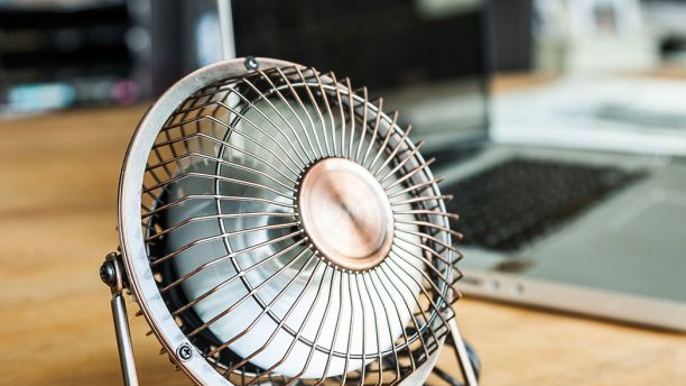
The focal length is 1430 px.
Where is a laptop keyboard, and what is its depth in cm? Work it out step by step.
Location: (528, 199)
Opposite edges: (454, 223), (645, 172)
Size in pixels = sqrt((645 - 454)**2 + (223 - 172)**2) = 198 px
Real size ~ 11.4 cm
Depth = focal length * real size / size in pixels = 1430 * 11.4 / 198 = 82.3 cm
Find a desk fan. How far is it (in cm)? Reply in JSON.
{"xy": [286, 256], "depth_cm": 52.8}
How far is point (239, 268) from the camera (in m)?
0.512
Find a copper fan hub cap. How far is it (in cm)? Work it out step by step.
Location: (345, 213)
Opposite edges: (317, 161), (373, 266)
Size in pixels = sqrt((373 - 317)**2 + (266 - 161)**2) = 119 px
Real size ~ 4.3 cm
Depth = focal length * real size / size in pixels = 1430 * 4.3 / 119 = 51.7 cm
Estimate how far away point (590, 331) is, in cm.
66.5
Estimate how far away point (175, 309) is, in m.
0.505
